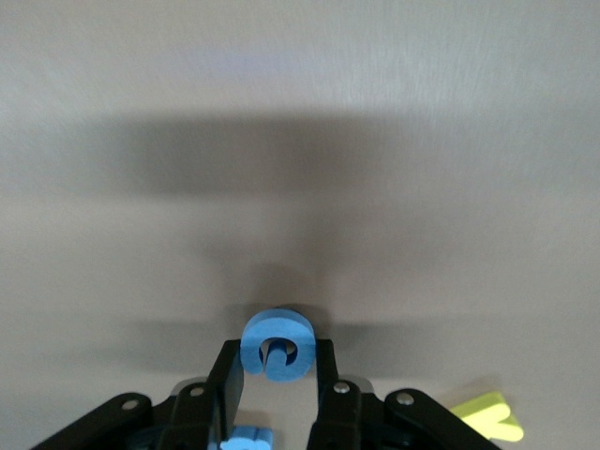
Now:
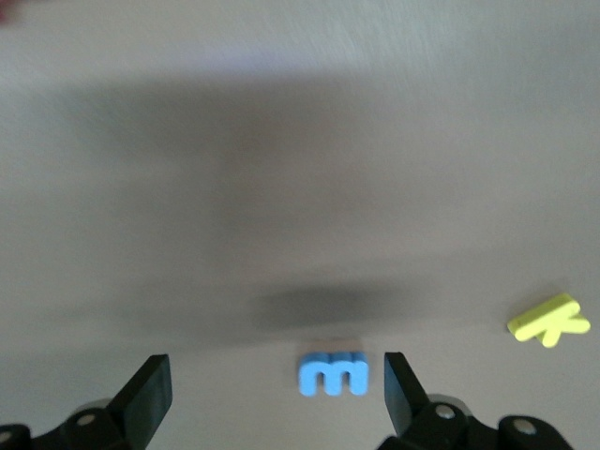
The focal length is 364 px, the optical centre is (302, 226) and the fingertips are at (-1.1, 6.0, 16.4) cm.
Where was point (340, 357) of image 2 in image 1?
[243, 433]
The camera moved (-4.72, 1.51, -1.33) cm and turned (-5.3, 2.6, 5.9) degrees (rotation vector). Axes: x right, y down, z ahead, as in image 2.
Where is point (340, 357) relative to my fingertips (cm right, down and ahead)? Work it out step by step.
Same point in image 1: (243, 433)
Lens distortion: small
Corrected for the turn = (243, 433) rotated by (5.3, -2.6, -5.9) degrees = (248, 397)
Shift in x = 248 − 340 = -92 px
Pixels from centre = 248 − 302 = -54 px
Depth = (focal length × move right − pixels from centre × move ahead) / shift = (364 × (-4.72) − (-54) × (-1.33)) / (-92) = (-1718.08 − 71.82) / (-92) = -1789.9 / (-92) = 19.5 cm
Right of the camera = (x − centre x) × depth / focal length = (340 − 302) × 19.5 / 364 = 2.0 cm
Down from the camera = (y − centre y) × depth / focal length = (357 − 226) × 19.5 / 364 = 7.0 cm
From the fingertips = (right, down, depth) − fingertips = (2.0, 7.0, 19.5) − (-1.1, 6.0, 16.4) = (3.1, 1.0, 3.1) cm
If I closed now, would that point be between the fingertips? no
